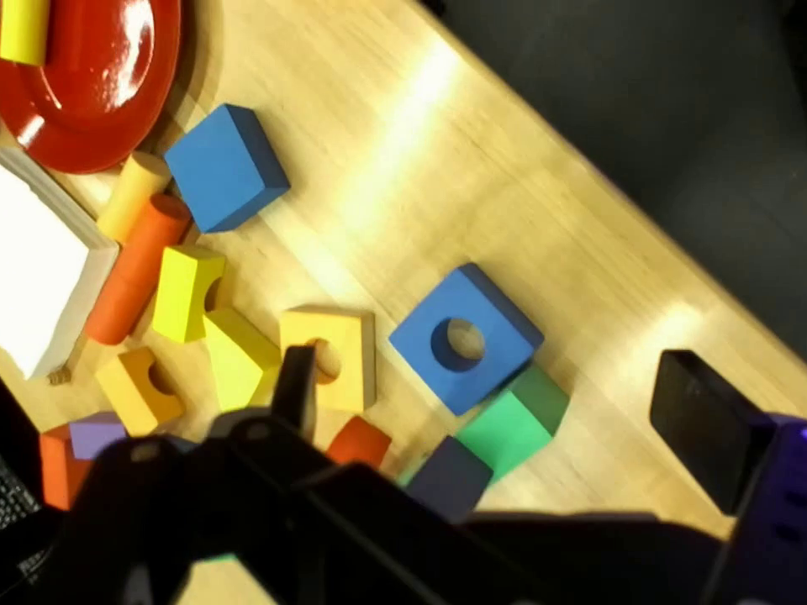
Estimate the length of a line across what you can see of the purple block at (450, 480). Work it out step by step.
True span ≈ 4.0 cm
Edges: (425, 460), (477, 503)
Apparent span = √((477 − 425)² + (503 − 460)²) = 67 px
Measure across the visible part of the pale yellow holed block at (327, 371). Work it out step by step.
True span ≈ 8.3 cm
Edges: (327, 307), (327, 409)
Apparent span = 409 − 307 = 102 px
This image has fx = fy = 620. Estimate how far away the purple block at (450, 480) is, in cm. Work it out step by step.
Depth = focal length × true span ÷ apparent span = 620 × 4.0 ÷ 67 = 37.0 cm
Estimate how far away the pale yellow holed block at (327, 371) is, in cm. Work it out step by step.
Depth = focal length × true span ÷ apparent span = 620 × 8.3 ÷ 102 = 50.5 cm
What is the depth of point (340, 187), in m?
0.489
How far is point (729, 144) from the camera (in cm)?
123.6
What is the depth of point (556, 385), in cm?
43.1
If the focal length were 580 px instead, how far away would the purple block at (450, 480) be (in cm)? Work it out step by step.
Depth = focal length × true span ÷ apparent span = 580 × 4.0 ÷ 67 = 34.6 cm
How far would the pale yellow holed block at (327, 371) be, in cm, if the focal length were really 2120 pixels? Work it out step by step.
Depth = focal length × true span ÷ apparent span = 2120 × 8.3 ÷ 102 = 172.5 cm
